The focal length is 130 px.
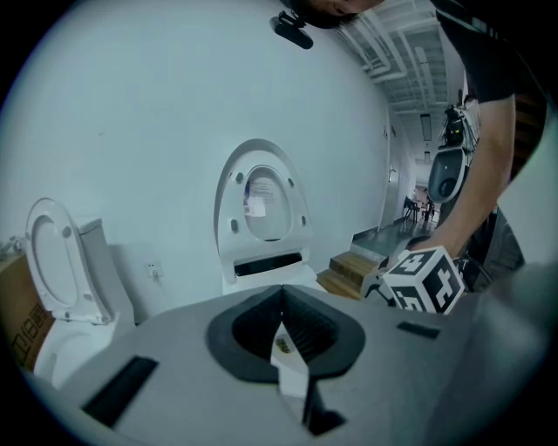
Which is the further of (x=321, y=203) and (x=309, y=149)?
(x=321, y=203)

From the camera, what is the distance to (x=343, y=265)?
3.533 ft

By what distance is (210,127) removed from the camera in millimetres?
432

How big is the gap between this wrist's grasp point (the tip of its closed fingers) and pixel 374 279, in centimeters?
18.2

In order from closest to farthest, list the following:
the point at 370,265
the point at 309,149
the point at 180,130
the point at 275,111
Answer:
the point at 180,130
the point at 275,111
the point at 309,149
the point at 370,265

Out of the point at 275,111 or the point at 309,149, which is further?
the point at 309,149

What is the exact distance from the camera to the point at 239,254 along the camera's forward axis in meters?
0.424

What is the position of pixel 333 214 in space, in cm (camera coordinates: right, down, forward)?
(41.4, -5.6, 98.1)

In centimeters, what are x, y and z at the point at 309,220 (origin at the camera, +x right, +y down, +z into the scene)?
(13.1, -0.5, 57.4)

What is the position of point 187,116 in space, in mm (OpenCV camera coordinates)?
(-366, -417, 369)

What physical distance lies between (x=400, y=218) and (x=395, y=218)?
23.97 inches

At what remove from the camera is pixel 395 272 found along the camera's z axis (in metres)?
0.129

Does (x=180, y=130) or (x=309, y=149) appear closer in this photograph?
(x=180, y=130)

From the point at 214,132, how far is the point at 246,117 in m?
0.165

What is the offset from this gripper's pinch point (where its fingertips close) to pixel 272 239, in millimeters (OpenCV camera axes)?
(-41, 23, 437)

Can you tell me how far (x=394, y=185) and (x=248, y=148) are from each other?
7.749 feet

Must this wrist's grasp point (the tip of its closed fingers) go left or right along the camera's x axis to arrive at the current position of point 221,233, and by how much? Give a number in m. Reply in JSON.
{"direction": "left", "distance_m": 0.193}

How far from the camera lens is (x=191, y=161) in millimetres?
437

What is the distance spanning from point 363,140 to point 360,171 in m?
0.305

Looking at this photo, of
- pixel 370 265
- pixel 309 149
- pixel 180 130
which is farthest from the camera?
pixel 370 265

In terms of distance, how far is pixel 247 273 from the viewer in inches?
17.60

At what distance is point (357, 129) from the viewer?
929mm

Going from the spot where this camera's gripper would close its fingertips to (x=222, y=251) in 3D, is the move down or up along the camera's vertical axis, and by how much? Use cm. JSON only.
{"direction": "down", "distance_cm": 4.0}

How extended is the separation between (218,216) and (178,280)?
17.53 inches

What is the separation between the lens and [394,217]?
2015 millimetres

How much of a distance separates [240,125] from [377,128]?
1.651 meters

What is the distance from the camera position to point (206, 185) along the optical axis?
0.495 metres
